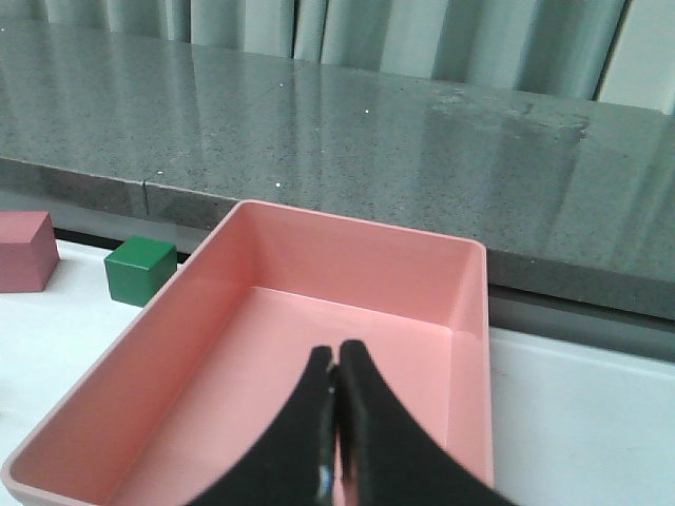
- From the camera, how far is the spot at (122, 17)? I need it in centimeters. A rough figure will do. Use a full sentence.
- The spot at (122, 17) appears at a camera distance of 115 cm.
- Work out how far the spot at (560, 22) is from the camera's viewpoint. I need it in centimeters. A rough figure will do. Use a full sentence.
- The range from the camera to the spot at (560, 22) is 100 cm.
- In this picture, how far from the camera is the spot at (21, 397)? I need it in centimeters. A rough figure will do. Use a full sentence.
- The camera is separated from the spot at (21, 397) by 41 cm.
